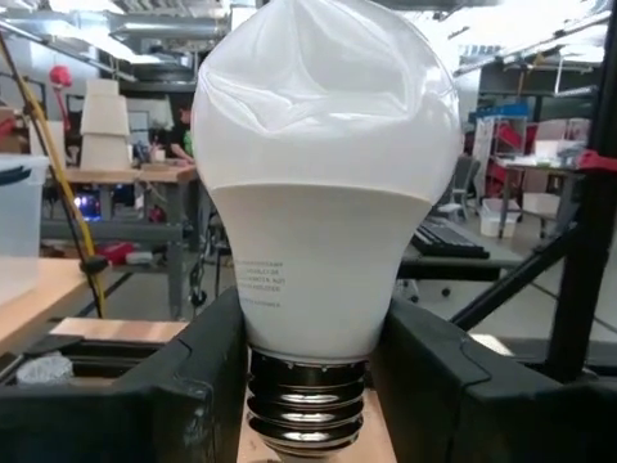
(1) Find the real distance, not the image one, between the spot at pixel (377, 318) and the spot at pixel (162, 49).
Solution: About 554 cm, straight-line.
(2) By how much does the camera's distance to the spot at pixel (162, 49) exceed its distance to the spot at pixel (456, 251)?
Solution: By about 390 cm.
(3) What distance is the spot at pixel (297, 115) from the camera at?
Solution: 8 cm from the camera.
(4) How far is the spot at pixel (22, 260) located from the spot at pixel (293, 425)?
Solution: Around 77 cm.
(5) i need the depth for the spot at pixel (355, 156)
Solution: Its depth is about 7 cm.
(6) How far from the camera would you say the spot at pixel (22, 260) is?
Solution: Looks like 67 cm.
(7) Find the distance between the spot at pixel (456, 251) and the spot at pixel (355, 156).
Solution: Just about 93 cm.
